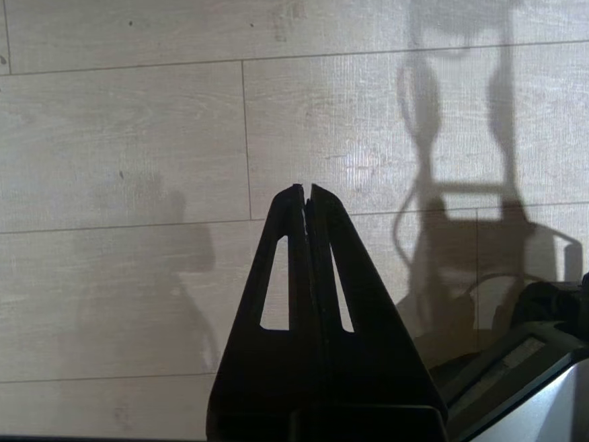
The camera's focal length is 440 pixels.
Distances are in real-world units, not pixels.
[INFO] point-to-point distance the point at (550, 72)–the point at (331, 27): 11 inches.
[INFO] the point at (53, 330) camera distance: 22 inches.
[INFO] depth to the point at (331, 27): 21 inches.
[INFO] far object the point at (221, 289) vs the point at (588, 285): The point at (221, 289).
[INFO] the point at (146, 414) distance from lens: 22 inches.
[INFO] distance from the point at (53, 330) to the point at (588, 285): 23 inches.
